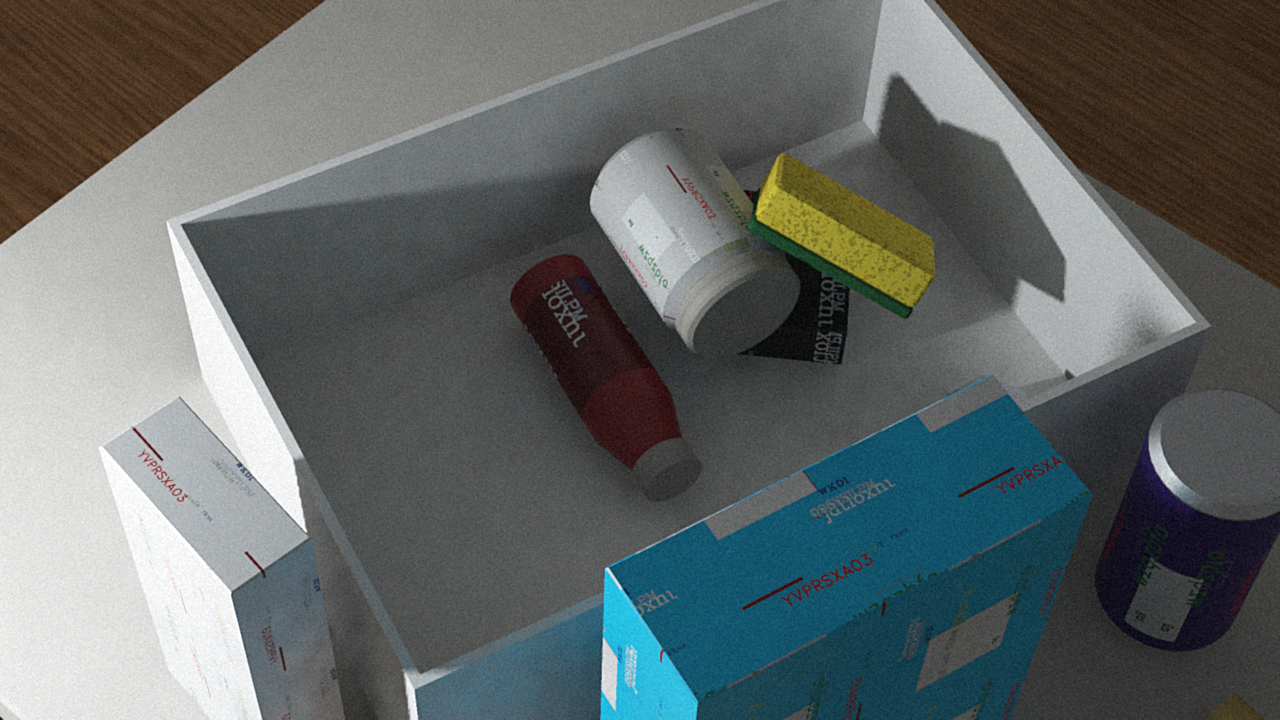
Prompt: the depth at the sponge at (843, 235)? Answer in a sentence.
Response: The camera's distance to the sponge at (843, 235) comes out to 39.1 in.

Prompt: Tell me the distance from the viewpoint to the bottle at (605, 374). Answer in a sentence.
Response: Measured from the camera, the bottle at (605, 374) is 39.8 in away.

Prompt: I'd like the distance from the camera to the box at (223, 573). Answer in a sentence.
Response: The box at (223, 573) is at a depth of 31.0 in.

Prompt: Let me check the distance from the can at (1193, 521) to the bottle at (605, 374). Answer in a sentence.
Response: Going straight from the can at (1193, 521) to the bottle at (605, 374) covers 10.9 in.

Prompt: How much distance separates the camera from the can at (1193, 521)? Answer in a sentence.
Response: The camera's distance to the can at (1193, 521) comes out to 35.3 in.

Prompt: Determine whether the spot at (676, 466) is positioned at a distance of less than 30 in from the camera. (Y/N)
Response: N.

